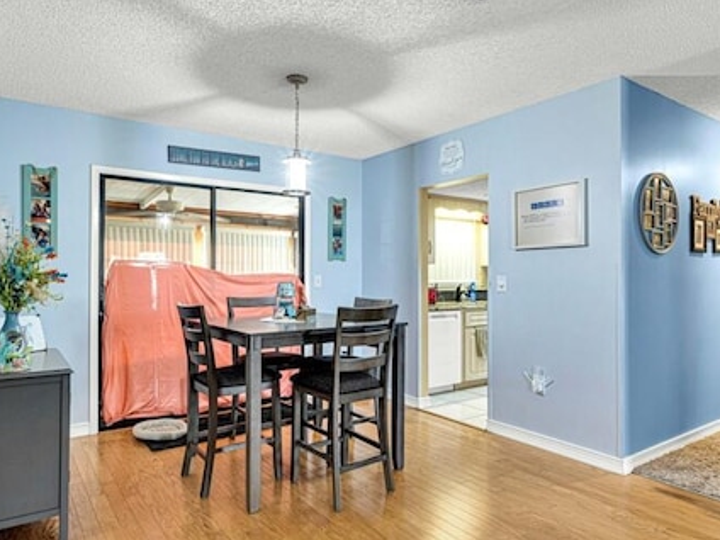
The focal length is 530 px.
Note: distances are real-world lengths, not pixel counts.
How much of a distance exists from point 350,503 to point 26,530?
5.10 feet

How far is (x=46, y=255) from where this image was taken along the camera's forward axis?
8.27 ft

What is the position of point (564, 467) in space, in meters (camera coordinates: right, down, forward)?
(1.29, 1.25, 3.40)

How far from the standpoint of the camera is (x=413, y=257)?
4963 millimetres

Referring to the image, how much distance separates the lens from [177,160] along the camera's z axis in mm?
4453

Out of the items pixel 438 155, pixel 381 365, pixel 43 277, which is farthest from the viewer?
pixel 438 155

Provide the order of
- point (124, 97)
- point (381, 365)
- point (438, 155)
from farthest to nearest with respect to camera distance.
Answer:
point (438, 155)
point (124, 97)
point (381, 365)

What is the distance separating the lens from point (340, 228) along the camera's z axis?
5444 mm

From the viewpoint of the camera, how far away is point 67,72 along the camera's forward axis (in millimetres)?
3242

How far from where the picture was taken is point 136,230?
14.2 feet

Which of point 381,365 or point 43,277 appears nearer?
point 43,277

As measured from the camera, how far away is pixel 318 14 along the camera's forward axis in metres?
2.57

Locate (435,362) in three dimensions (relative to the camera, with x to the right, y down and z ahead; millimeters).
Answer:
(763, 935, 5417)

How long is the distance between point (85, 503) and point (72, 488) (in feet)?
0.87

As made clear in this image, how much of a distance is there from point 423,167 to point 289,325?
7.94 ft

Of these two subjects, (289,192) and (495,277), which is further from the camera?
(495,277)

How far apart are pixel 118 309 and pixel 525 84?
3386 millimetres

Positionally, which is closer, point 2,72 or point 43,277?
point 43,277

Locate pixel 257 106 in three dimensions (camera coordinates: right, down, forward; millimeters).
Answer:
(-755, -1203, 3889)

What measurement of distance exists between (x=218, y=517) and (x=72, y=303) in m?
2.18

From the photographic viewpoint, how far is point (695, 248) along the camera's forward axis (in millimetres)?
3887

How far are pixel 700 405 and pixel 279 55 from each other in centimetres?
383

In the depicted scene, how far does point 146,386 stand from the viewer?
416 cm
